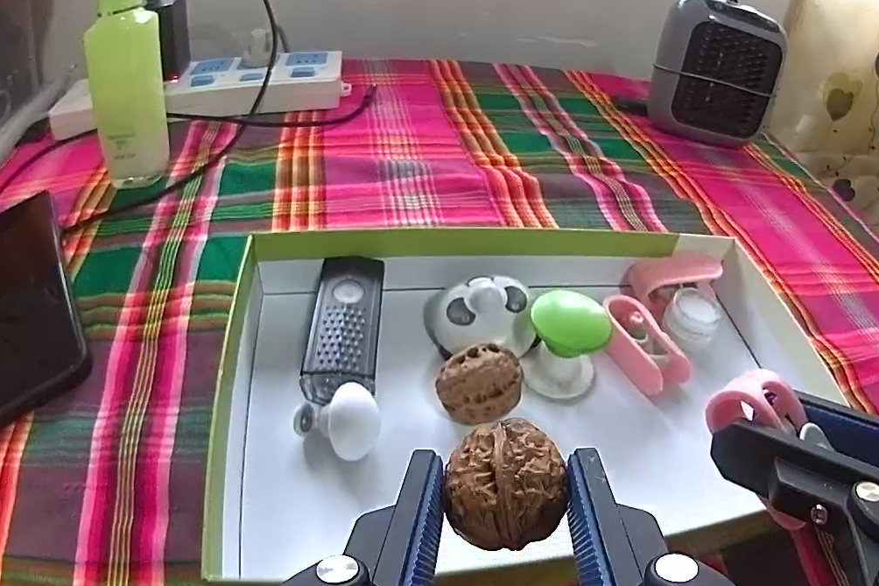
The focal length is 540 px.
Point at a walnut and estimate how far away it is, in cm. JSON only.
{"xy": [505, 477], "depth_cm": 10.8}
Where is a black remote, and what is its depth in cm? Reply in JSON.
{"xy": [340, 351], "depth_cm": 18.6}
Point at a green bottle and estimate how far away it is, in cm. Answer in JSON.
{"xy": [121, 51], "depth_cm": 21.7}
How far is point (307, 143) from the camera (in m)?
0.329
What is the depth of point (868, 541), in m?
0.087
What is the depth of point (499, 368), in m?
0.191
